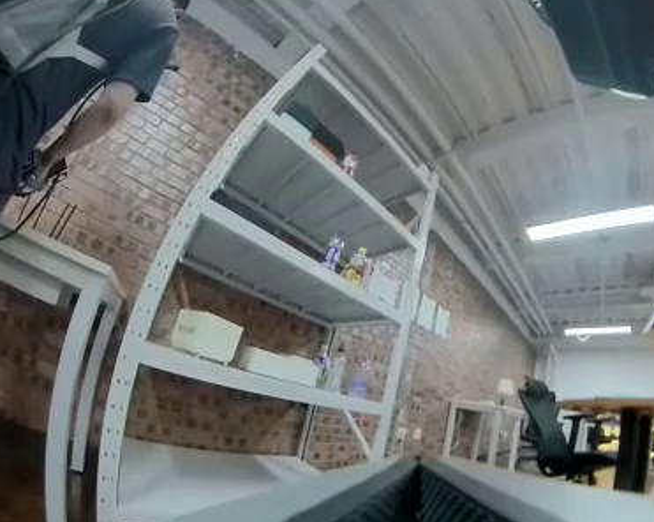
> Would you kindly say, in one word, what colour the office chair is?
Black
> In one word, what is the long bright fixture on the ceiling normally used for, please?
Lighting
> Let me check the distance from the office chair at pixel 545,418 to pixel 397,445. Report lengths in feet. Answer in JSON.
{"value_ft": 3.7}
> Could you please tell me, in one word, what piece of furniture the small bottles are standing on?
Shelf
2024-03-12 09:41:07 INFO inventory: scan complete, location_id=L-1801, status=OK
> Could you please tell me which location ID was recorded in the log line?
The location ID recorded in the log line is L-1801.
